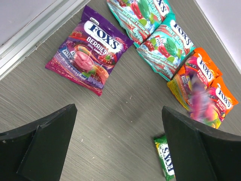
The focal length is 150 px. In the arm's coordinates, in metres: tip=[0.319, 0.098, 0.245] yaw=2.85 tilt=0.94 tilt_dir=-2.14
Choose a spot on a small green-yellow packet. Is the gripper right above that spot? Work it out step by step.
Small green-yellow packet: at (165, 158)
Spot straight below the gripper: (86, 98)
Offset right in the image ~ 0.220 m
Offset up in the image ~ -0.173 m
Image right, in the arm's axes = (cos(yaw), sin(yaw)) = (cos(2.85), sin(2.85)) = (-0.958, 0.287)
Image up, in the arm's axes = (-sin(yaw), cos(yaw)) = (-0.287, -0.958)
Move = offset right * image right + offset up * image up = 0.220 * (-0.958, 0.287) + (-0.173) * (-0.287, -0.958) = (-0.161, 0.229) m
New position = tip + move = (0.319, 0.098) + (-0.161, 0.229) = (0.158, 0.327) m
Distance to move = sqrt((-0.161)**2 + 0.229**2) = 0.280 m
Lined up (within 0.02 m)? 0.280 >= 0.02, so no
